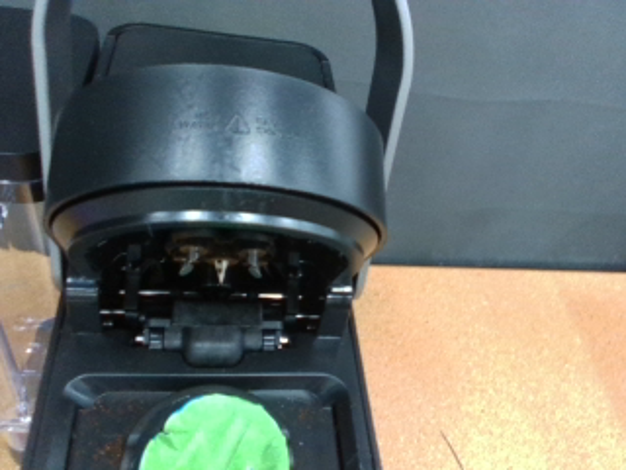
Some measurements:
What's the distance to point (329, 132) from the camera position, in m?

0.164 m.

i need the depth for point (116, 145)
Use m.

0.152 m.

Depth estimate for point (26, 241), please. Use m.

0.276 m.

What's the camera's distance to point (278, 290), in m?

0.254 m.

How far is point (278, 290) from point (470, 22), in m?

0.364 m.

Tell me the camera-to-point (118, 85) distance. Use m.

0.156 m.

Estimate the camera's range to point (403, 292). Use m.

0.636 m.

